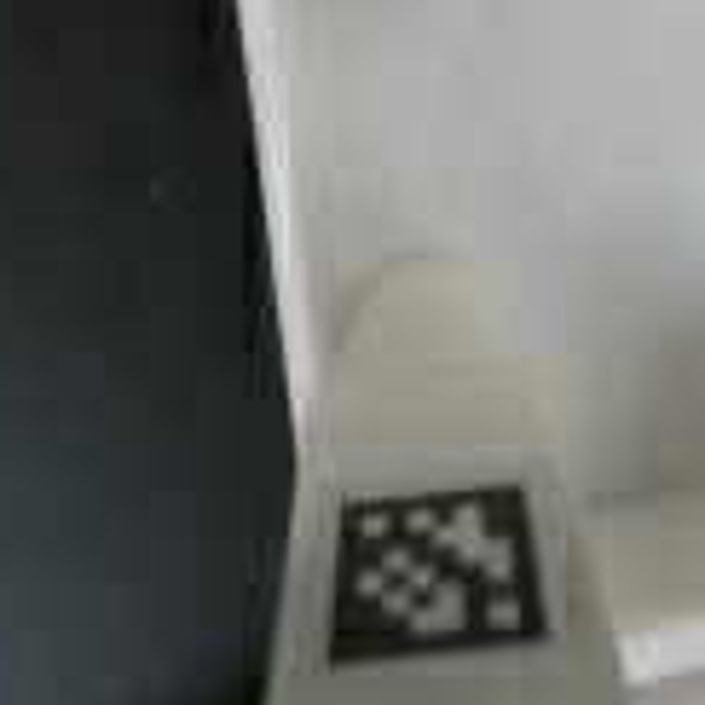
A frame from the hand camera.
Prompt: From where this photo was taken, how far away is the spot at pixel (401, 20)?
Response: Roughly 5.5 inches.

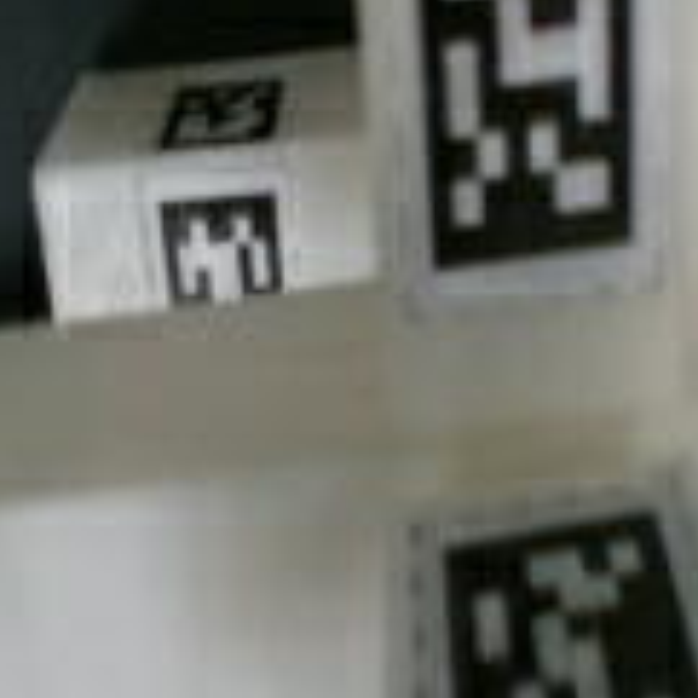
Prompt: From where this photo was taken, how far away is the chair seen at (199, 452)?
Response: Roughly 3.7 inches.

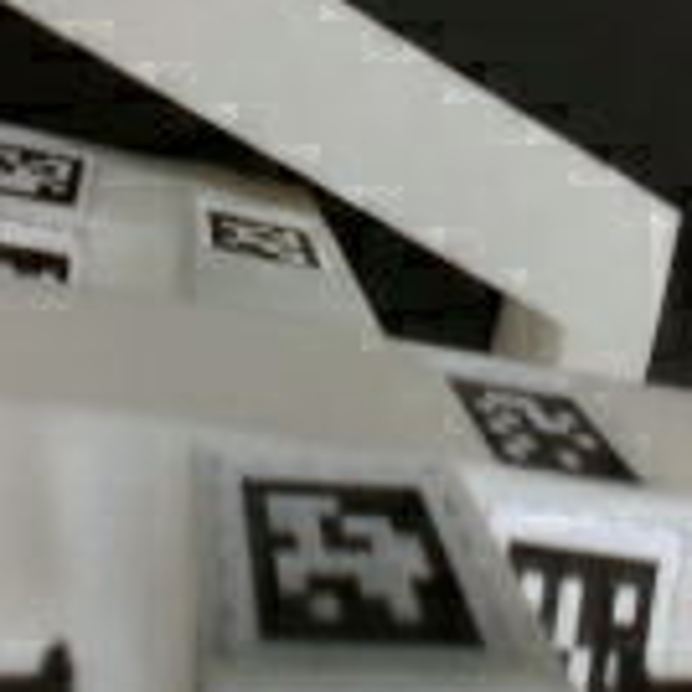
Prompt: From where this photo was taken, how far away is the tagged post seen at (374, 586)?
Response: Roughly 2.9 inches.

